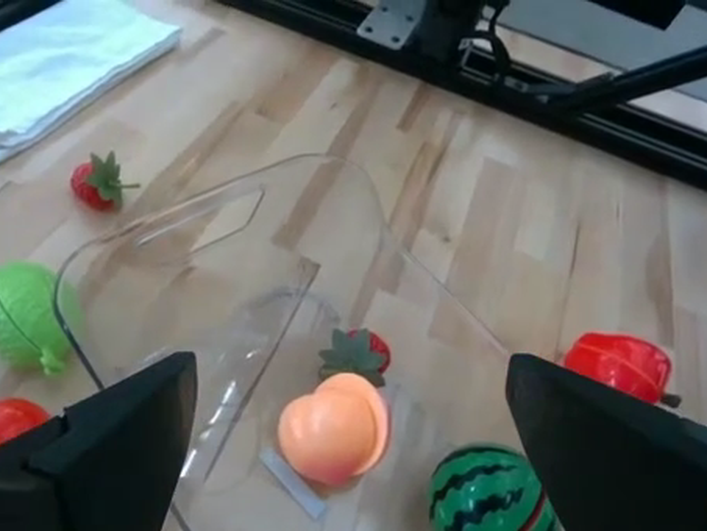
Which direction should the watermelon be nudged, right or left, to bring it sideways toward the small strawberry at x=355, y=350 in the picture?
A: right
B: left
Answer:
B
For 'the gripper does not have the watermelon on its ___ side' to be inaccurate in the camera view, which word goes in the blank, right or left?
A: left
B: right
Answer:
B
